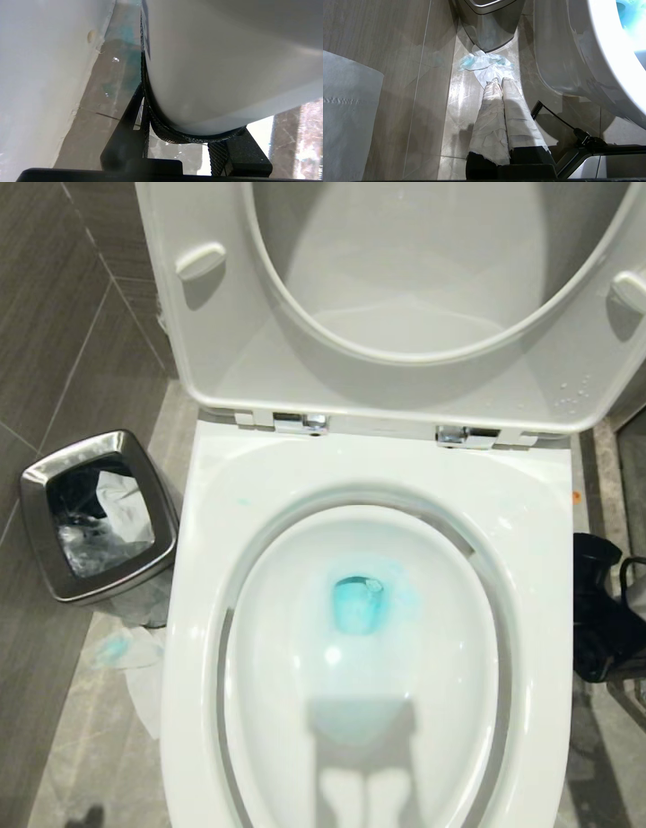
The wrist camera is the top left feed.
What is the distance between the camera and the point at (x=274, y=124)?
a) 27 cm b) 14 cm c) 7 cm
a
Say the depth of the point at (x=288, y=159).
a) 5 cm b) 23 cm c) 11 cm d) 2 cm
b
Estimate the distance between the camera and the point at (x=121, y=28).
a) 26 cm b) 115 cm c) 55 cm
a
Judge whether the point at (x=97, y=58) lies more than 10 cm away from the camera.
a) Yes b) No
a
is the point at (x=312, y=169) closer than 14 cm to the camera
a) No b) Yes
a
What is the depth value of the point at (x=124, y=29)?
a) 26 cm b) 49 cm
a
